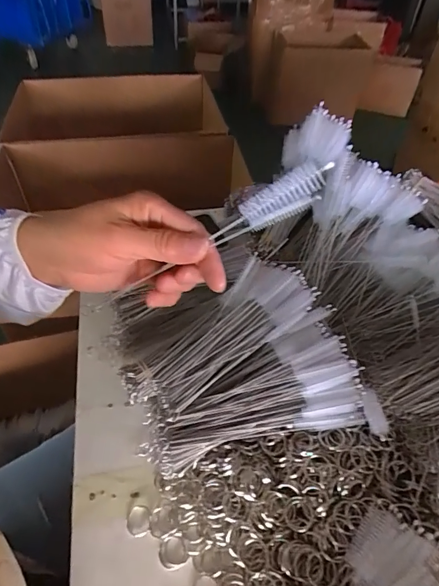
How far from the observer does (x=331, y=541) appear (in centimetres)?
33.0

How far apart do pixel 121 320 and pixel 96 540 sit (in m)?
0.231

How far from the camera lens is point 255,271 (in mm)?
462

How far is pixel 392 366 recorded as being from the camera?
412 mm

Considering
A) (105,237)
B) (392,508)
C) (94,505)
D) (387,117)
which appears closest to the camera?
(105,237)

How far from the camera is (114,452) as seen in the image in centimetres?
40.6

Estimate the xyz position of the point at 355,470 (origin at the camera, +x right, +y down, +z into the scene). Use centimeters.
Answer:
(12.3, 16.0, 35.5)

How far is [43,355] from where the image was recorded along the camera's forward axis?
2.776 ft

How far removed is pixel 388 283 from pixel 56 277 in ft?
1.344

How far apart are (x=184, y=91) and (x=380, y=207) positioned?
945 millimetres

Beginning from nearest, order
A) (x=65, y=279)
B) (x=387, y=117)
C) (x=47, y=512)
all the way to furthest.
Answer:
(x=65, y=279) < (x=47, y=512) < (x=387, y=117)

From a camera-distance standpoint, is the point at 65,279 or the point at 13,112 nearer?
the point at 65,279

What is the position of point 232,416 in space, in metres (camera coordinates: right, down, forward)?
(0.013, 0.122, 0.387)

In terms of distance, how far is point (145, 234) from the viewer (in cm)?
24.0

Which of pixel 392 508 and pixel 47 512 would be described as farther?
pixel 47 512

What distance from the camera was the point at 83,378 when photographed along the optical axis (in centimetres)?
45.6

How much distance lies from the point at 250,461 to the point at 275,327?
135 millimetres

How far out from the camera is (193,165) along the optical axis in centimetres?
115.7

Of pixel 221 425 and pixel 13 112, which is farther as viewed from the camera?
pixel 13 112

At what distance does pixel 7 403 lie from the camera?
0.881 meters

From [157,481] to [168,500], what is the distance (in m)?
0.020

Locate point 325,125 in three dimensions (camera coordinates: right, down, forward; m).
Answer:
(0.139, -0.221, 0.508)

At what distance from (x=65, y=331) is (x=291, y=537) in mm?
614
